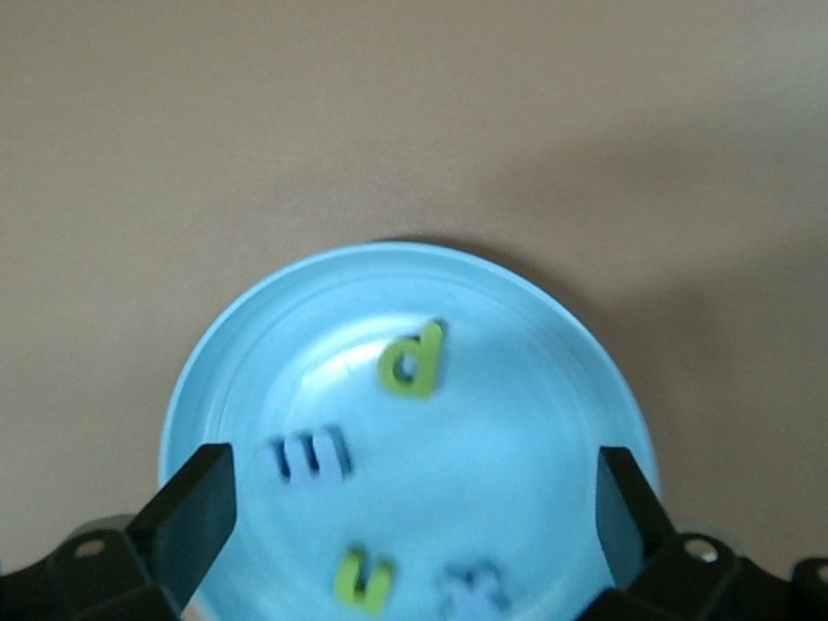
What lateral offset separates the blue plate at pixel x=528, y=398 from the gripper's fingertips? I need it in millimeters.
right by 41 millimeters
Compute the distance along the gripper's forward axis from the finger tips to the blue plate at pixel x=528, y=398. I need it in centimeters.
8.7 centimeters
